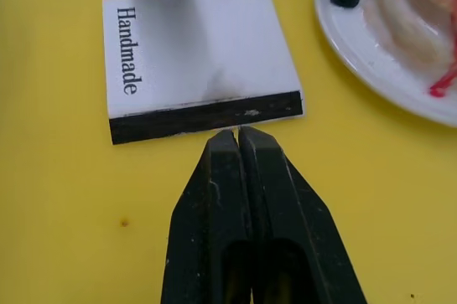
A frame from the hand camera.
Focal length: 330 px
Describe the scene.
A dark gripper with its two fingers together points at a white, box-like item with a black edge and the word "Handmade" printed on it. Part of a white plate holding something pale and something red is visible in the upper right. Everything sits on a plain yellow surface.
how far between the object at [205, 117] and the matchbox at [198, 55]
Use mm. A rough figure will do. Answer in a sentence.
The estimated distance from the matchbox at [198, 55] to the object at [205, 117] is 29 millimeters.
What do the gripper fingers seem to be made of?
Black plastic, it seems
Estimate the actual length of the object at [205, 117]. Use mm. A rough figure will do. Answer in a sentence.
The physical length of the object at [205, 117] comes to roughly 81 millimeters.
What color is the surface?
Yellow
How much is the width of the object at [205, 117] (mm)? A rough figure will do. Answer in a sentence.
To grasp the object at [205, 117], the gripper must open about 10 millimeters.
